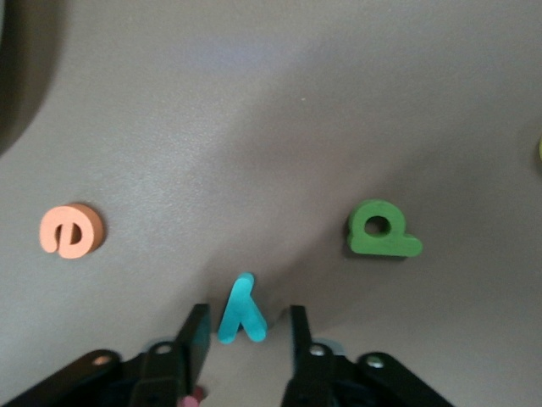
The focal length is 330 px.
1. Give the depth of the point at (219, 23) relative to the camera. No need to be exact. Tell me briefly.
Somewhere near 143 mm.
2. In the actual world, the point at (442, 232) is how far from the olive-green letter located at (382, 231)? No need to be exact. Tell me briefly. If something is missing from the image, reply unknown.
Straight line: 29 mm.
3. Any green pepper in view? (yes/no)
no
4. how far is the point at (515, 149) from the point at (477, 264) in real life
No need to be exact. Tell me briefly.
roughly 56 mm
